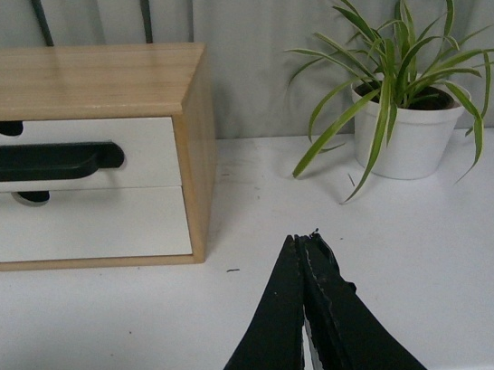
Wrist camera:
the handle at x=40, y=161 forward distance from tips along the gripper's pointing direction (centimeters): 21.1
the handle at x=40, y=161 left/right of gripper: left
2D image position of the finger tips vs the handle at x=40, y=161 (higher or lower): lower
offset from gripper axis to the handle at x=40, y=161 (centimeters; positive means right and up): [-20.7, -9.6]
